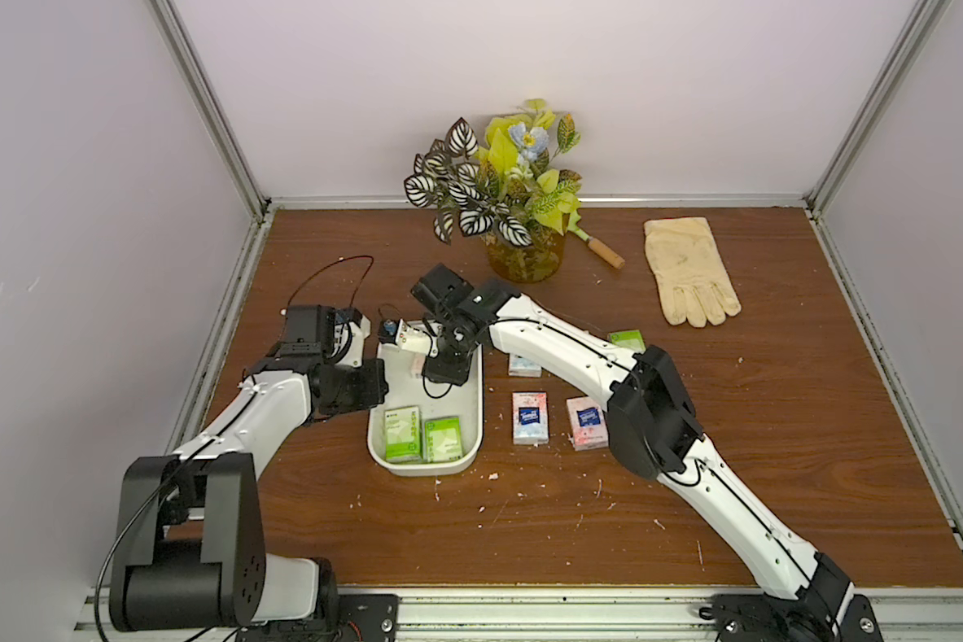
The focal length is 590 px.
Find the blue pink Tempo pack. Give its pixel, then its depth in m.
(530, 407), 0.913 m
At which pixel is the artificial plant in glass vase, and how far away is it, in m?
(507, 186), 0.945 m
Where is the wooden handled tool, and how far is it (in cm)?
(606, 255), 112.8 cm
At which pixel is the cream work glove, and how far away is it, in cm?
(697, 289), 108.1 cm
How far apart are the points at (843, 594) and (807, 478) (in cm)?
23.3
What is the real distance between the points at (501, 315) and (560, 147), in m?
0.40
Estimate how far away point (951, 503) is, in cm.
89.2
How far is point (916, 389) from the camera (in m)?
1.01
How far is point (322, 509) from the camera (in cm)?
85.3
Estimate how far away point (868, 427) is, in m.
0.93
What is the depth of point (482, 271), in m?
1.12
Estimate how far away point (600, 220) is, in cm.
120.0
